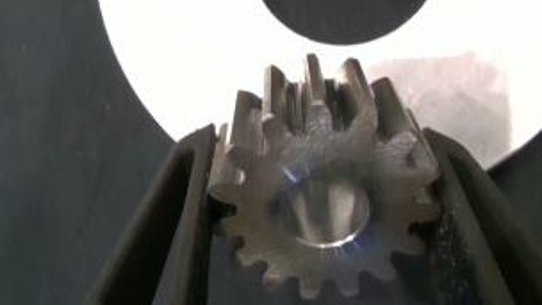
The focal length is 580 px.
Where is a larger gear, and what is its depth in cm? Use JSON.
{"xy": [325, 168], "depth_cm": 10.2}
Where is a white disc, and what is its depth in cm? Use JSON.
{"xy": [487, 59], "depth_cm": 15.0}
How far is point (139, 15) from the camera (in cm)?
15.8
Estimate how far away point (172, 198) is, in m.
0.101
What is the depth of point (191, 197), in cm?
9.9
